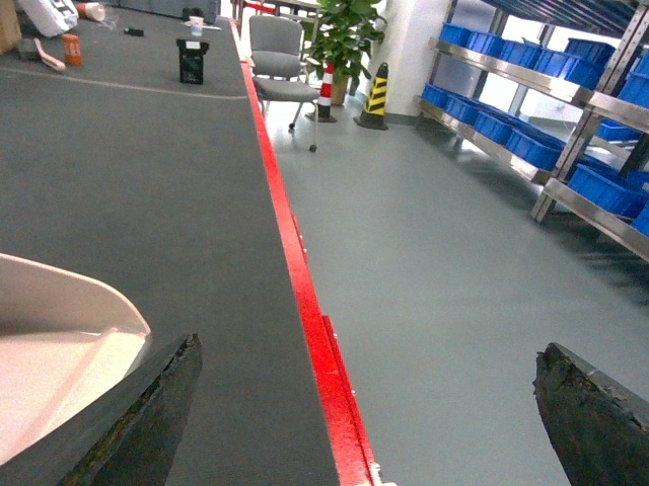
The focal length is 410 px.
1. Along the tool's pointing axis, how far past the tip is the red strip at (x=357, y=466)? [centimeters] Answer in JSON.
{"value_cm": 14.7}
2. Estimate the vertical offset, in the tool frame, from the end-effector axis to the red strip at (x=357, y=466). [centimeters] Answer in JSON. Use signs: + is up.
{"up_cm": -28.9}
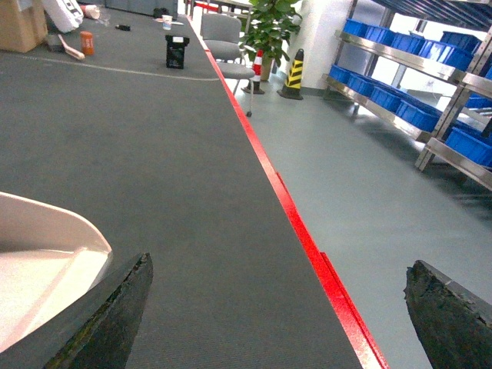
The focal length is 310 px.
3. Along the tool's pointing axis, how far past the tip is the red strip at (x=371, y=357)? [centimeters] Answer in JSON.
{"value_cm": 15.8}
4. Estimate the vertical offset, in the tool frame, from the end-effector axis to the red strip at (x=371, y=357). [centimeters] Answer in JSON. Use signs: + is up.
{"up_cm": -31.2}
